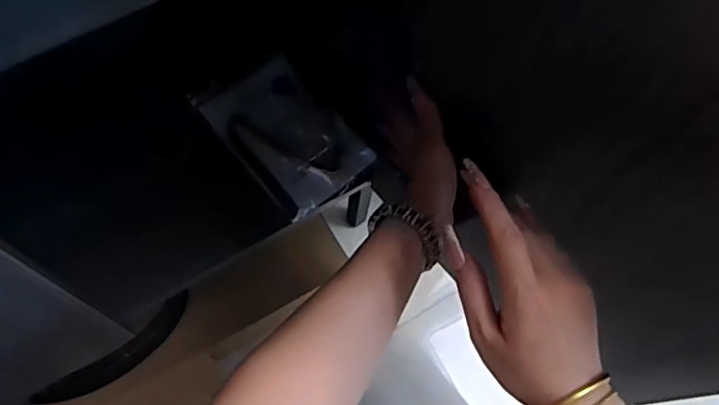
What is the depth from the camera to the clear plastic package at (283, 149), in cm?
75.1
